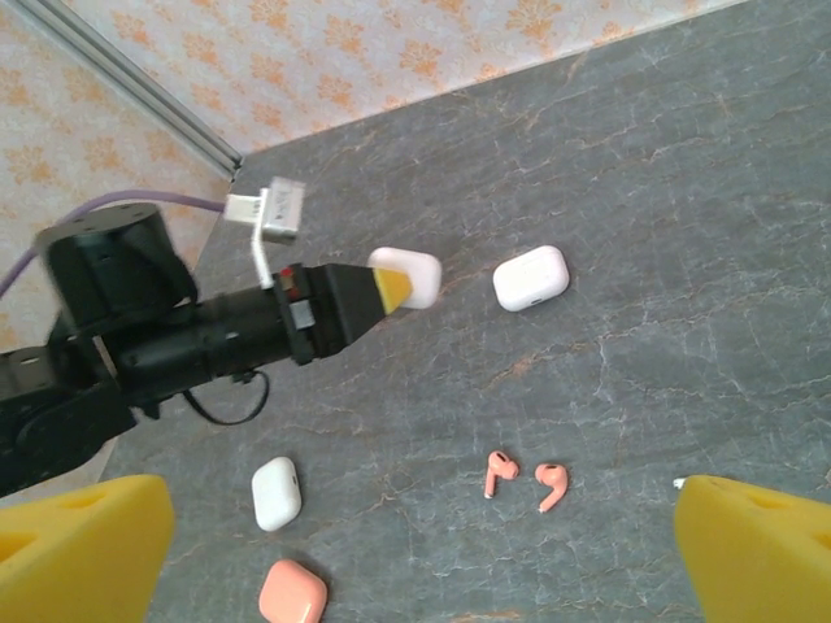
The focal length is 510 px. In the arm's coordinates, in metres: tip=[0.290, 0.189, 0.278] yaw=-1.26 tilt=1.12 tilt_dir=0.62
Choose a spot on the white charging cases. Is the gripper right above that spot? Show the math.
White charging cases: pixel (530, 278)
Going straight down, the gripper lands at: (675, 585)
Offset right in the picture ~ -0.049 m
Offset up in the picture ~ 0.215 m
Picture right, in the arm's axes = (cos(yaw), sin(yaw)) = (cos(-1.26), sin(-1.26)) = (0.306, -0.952)
Picture up, in the arm's axes = (-sin(yaw), cos(yaw)) = (0.952, 0.306)
Move = offset right * picture right + offset up * picture up = -0.049 * (0.306, -0.952) + 0.215 * (0.952, 0.306) = (0.190, 0.112) m
New position = tip + move = (0.290, 0.189) + (0.190, 0.112) = (0.480, 0.301) m
Length of the move = sqrt(0.190**2 + 0.112**2) = 0.221 m
Lined up (within 0.02 m)? 0.221 >= 0.02, so no
